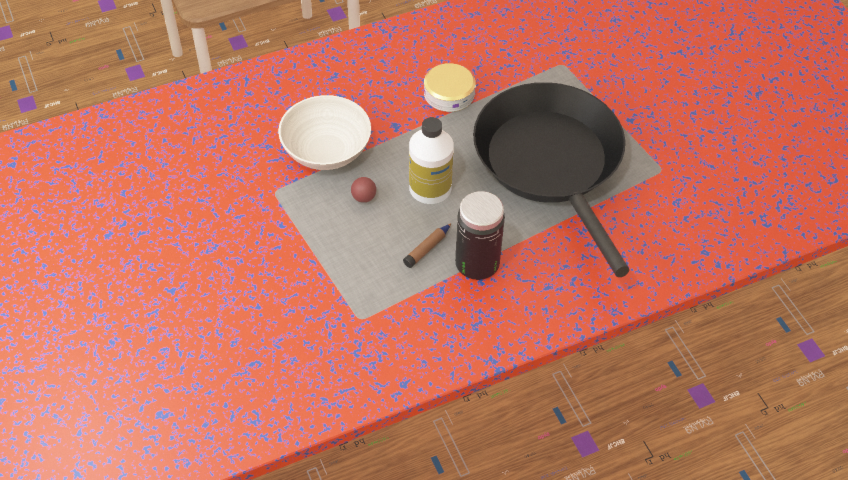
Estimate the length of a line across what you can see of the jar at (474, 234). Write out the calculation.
Physical size ≈ 6.4 cm
Edges: (457, 233), (502, 238)
Size in the image = sqrt((502 - 457)^2 + (238 - 233)^2) = 45 px
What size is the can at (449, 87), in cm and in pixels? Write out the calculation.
Physical size ≈ 8.2 cm
Edges: (424, 87), (474, 87)
Size in the image = 474 - 424 = 50 px
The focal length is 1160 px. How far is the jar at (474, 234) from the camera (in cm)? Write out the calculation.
Distance = focal length * physical size / size in the image = 1160 * 6.4 / 45 = 165.0 cm
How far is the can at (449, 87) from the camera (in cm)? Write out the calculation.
Distance = focal length * physical size / size in the image = 1160 * 8.2 / 50 = 190.2 cm
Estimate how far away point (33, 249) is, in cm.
174.6
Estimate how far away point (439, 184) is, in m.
1.771
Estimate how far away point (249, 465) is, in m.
1.540
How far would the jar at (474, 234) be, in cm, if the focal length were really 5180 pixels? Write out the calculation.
Distance = focal length * physical size / size in the image = 5180 * 6.4 / 45 = 736.7 cm
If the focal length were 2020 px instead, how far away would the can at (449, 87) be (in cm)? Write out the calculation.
Distance = focal length * physical size / size in the image = 2020 * 8.2 / 50 = 331.3 cm
